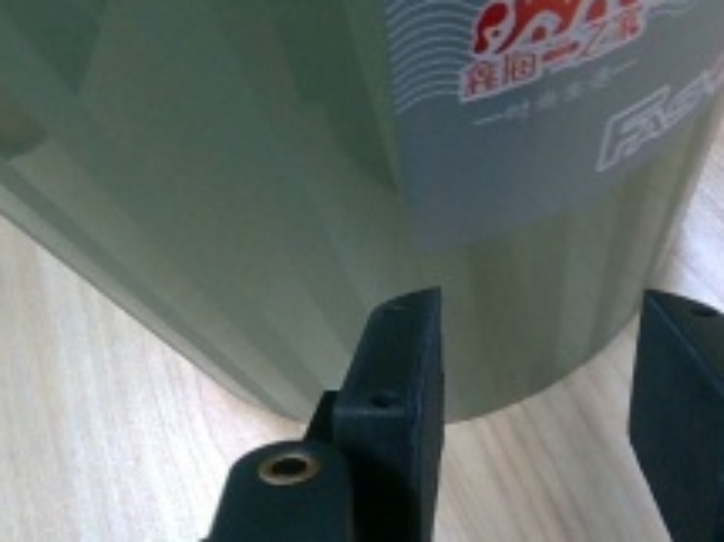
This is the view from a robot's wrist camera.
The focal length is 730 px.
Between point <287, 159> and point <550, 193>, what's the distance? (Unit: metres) ~0.042 m
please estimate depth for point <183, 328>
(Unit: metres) ~0.150 m
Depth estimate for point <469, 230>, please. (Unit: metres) ~0.113 m
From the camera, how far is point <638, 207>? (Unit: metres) ~0.131 m
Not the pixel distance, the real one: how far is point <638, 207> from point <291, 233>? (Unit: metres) ~0.064 m
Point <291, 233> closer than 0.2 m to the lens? Yes
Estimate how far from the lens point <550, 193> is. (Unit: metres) ~0.113 m
